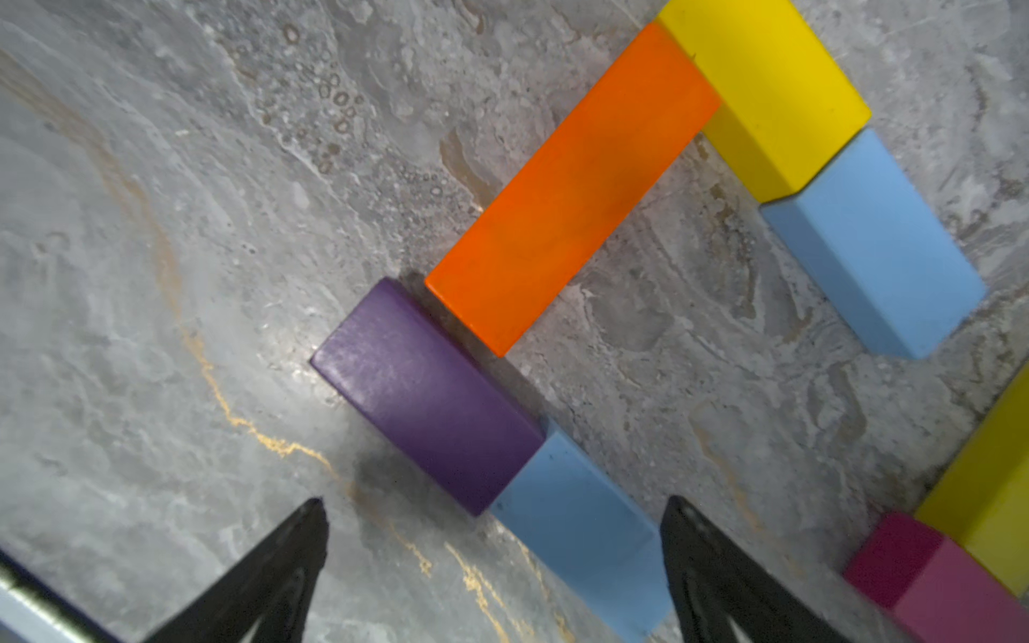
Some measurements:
Prompt: Length of the long orange block at (567, 183) (longest side)?
Response: 9.1 centimetres

Prompt: the depth at the yellow block at (774, 95)?
Response: 9.9 centimetres

Prompt: I'm about to grab the long orange block at (567, 183). How wide is it?
Response: 2.9 centimetres

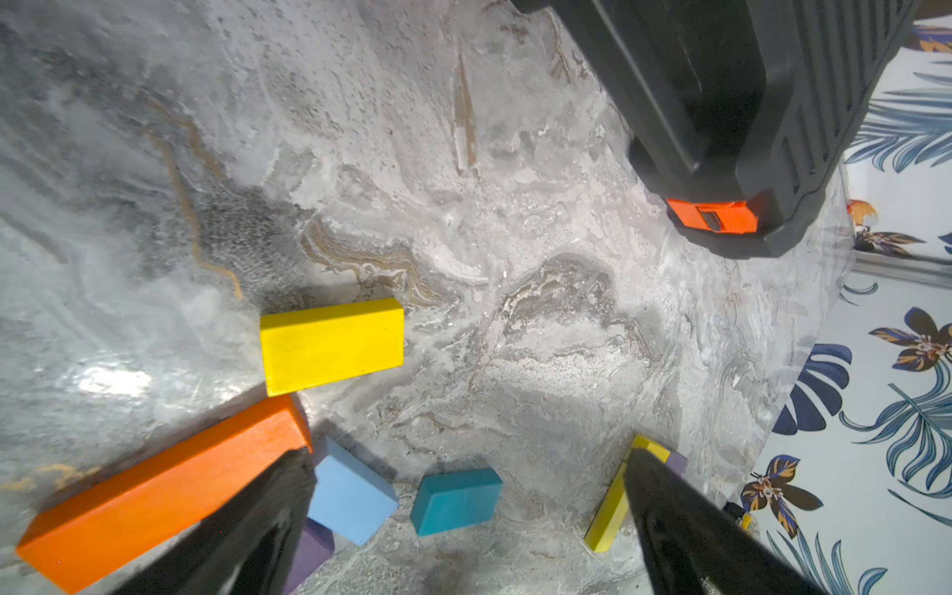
Prompt: the depth at the long orange block at (154, 495)?
Response: 12.9 centimetres

Prompt: I'm about to grab the yellow block at (332, 345). How wide is it?
Response: 3.3 centimetres

